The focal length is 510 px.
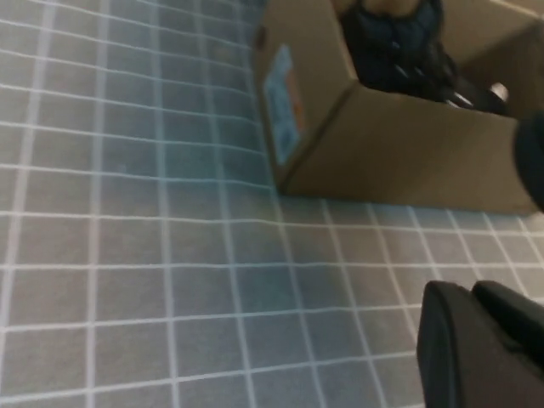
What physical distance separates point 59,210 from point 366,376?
0.24 m

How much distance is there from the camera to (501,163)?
45.1cm

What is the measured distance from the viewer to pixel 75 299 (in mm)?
322

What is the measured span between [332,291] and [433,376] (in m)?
0.33

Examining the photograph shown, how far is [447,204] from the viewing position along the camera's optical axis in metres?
0.50

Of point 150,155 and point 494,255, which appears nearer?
point 150,155

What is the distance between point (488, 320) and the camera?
91 mm

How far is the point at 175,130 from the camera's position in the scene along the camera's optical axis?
0.44m

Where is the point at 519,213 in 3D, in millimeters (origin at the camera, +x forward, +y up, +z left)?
(548, 2, -264)

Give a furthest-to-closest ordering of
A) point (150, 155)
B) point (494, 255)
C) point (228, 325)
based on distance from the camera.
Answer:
1. point (494, 255)
2. point (150, 155)
3. point (228, 325)

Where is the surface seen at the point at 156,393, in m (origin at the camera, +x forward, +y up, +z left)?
(0.308, -0.106, 0.067)

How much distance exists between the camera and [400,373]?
0.38m

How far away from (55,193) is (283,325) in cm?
18.4

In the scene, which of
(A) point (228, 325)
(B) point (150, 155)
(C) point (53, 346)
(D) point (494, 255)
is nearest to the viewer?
(C) point (53, 346)

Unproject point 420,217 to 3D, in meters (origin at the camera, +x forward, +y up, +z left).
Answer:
(0.492, -0.002, -0.144)

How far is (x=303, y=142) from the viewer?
39.6cm

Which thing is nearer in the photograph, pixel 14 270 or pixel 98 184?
pixel 14 270

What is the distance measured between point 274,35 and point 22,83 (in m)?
0.22

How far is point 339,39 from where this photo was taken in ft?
1.20

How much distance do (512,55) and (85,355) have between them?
1.847ft

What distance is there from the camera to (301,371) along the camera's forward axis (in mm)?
350

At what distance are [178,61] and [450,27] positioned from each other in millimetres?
302

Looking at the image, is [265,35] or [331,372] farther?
[265,35]
